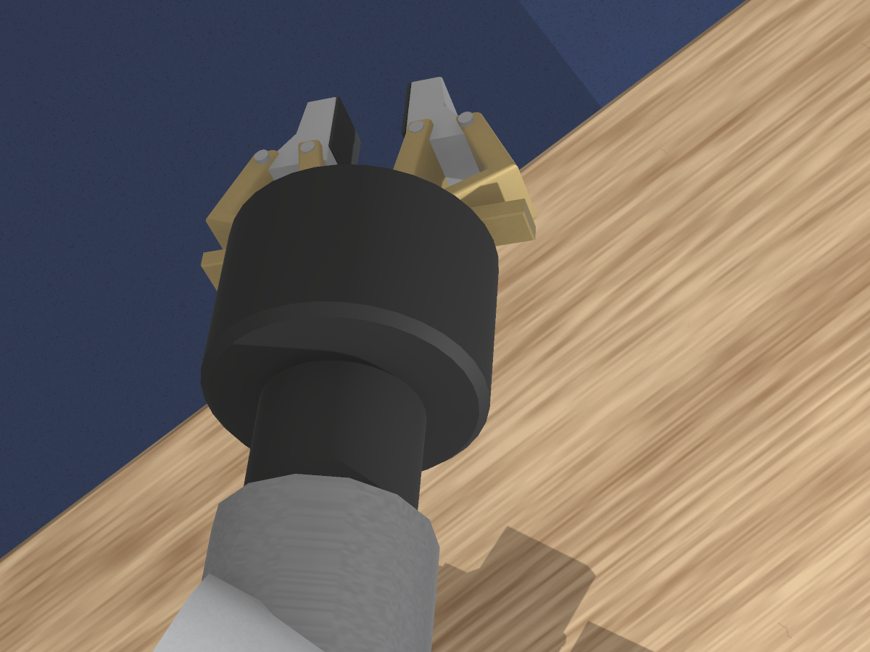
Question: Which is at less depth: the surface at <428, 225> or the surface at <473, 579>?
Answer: surface at <428, 225>

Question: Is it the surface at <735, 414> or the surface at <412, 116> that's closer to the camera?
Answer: surface at <412, 116>

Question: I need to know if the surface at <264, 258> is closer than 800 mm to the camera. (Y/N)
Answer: Y

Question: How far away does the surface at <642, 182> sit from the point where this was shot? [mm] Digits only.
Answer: 870

